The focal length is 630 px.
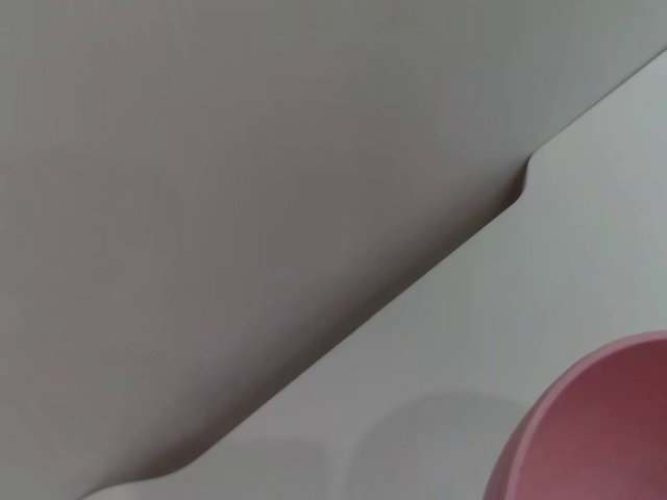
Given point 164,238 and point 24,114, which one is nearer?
point 24,114

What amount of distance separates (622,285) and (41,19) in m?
0.372

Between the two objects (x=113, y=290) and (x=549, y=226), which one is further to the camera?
(x=549, y=226)

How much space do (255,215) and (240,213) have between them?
1.1 centimetres

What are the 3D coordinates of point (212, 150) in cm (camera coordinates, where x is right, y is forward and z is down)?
(-4.8, 26.9, -4.3)

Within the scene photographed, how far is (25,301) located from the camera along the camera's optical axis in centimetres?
24.9

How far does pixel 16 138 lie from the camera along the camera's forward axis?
20.9 cm

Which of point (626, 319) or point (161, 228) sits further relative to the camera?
point (626, 319)

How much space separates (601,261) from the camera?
0.433 m

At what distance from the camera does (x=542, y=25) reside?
1.320 ft

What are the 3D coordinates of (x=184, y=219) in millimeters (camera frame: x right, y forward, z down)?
(-63, 283, -15)

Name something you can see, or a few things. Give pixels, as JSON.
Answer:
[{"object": "pink bowl", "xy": [599, 436]}]

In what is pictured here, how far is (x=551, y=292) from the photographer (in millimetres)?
420

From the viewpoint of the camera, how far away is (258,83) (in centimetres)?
26.6

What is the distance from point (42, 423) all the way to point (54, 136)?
0.147 metres

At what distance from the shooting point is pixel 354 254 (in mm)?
405

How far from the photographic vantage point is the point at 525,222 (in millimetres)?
461

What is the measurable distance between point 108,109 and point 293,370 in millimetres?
254
